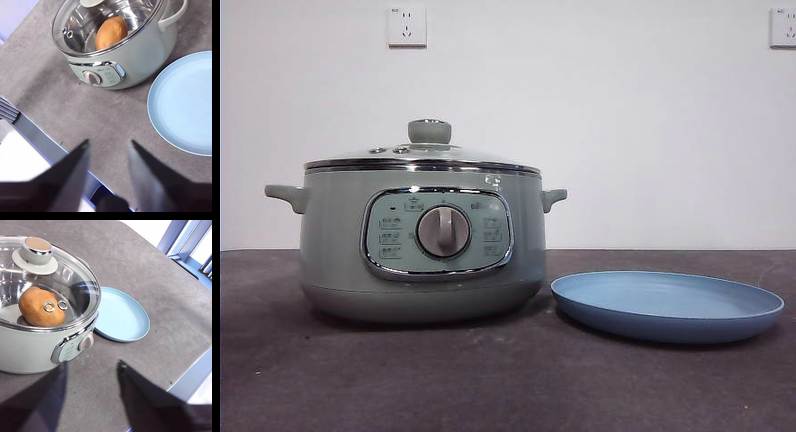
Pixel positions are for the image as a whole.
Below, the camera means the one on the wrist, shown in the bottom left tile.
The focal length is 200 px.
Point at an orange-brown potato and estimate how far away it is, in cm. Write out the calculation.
Position in the image: (41, 306)
Endpoints: (24, 317), (56, 299)
Size in pixels = √((56 - 24)² + (317 - 299)²) = 37 px
True size ≈ 6.5 cm
Depth = focal length · true size / size in pixels = 200 · 6.5 / 37 = 35.1 cm
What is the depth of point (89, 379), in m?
0.399
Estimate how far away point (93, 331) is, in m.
0.486
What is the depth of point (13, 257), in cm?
30.4
